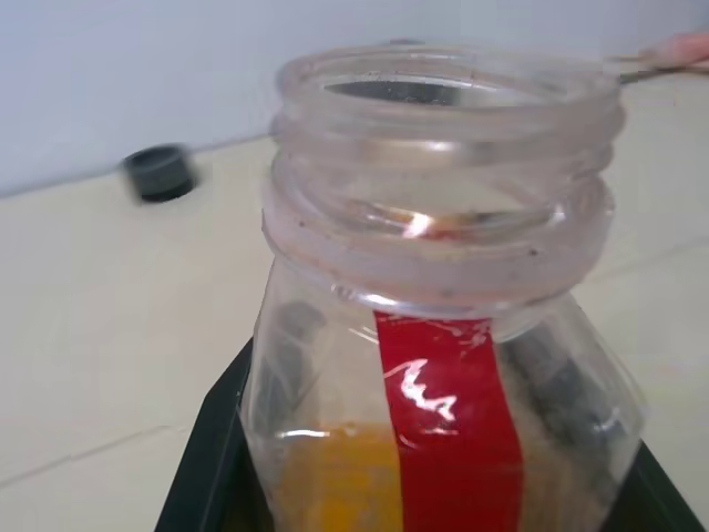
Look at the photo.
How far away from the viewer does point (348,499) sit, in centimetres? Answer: 8.0 cm
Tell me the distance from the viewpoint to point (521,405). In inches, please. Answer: 3.1 in
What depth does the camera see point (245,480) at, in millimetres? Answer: 67 mm
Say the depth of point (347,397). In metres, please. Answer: 0.108 m
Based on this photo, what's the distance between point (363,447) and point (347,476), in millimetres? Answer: 6 mm
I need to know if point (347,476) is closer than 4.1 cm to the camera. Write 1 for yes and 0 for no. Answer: 0
